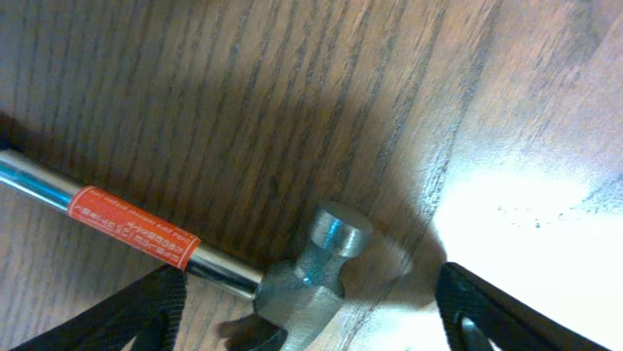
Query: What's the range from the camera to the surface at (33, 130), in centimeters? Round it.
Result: Roughly 9 centimeters from the viewpoint.
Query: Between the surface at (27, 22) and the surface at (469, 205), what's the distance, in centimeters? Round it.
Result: approx 13 centimeters
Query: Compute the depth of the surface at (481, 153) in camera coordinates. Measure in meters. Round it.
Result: 0.09 meters or so.
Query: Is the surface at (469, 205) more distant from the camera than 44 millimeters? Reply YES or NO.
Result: YES
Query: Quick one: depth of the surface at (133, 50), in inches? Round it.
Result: The surface at (133, 50) sits about 3 inches away.
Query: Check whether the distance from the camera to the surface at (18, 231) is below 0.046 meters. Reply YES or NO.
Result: NO
